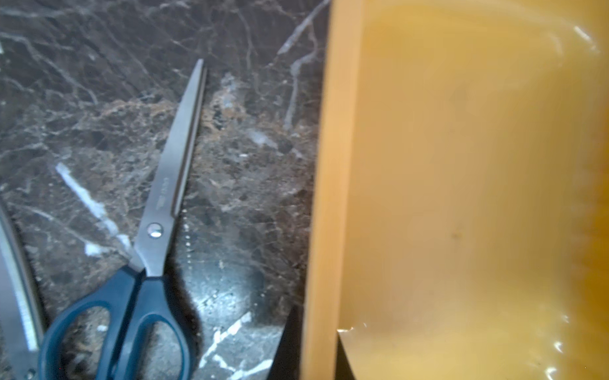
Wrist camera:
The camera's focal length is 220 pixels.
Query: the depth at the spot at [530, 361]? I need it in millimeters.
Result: In camera coordinates, the spot at [530, 361] has a depth of 122 millimeters.
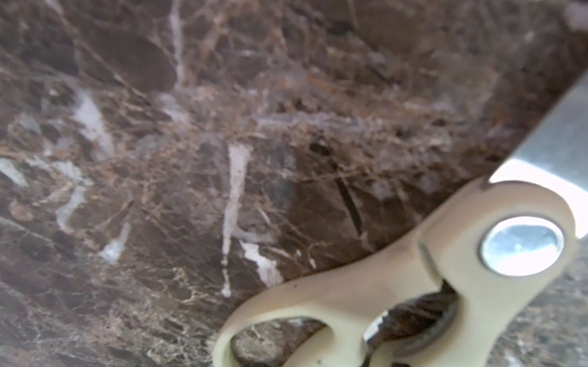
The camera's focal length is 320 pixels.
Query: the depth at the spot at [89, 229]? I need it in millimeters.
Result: In camera coordinates, the spot at [89, 229] has a depth of 100 millimeters.
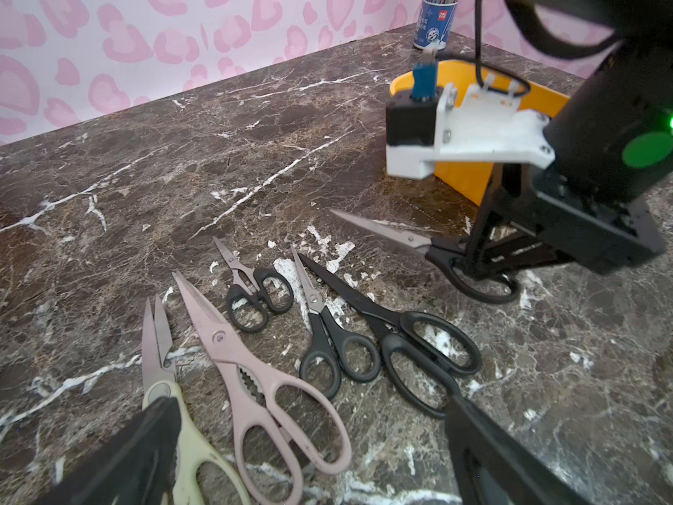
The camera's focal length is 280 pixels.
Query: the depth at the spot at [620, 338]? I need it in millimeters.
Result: In camera coordinates, the spot at [620, 338] has a depth of 251 millimeters.
